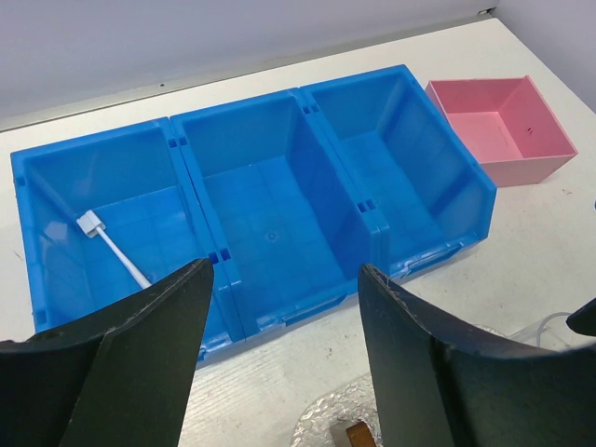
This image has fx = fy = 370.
Judging by the image, how wide do you think the blue bin near (294, 232) is? Roughly is fine.
=> about 15 centimetres
How long would the blue bin near (294, 232) be if I held it up to a ruler? Roughly is fine.
=> about 24 centimetres
between the pink box and the blue bin near (294, 232) which is further from camera
=> the pink box
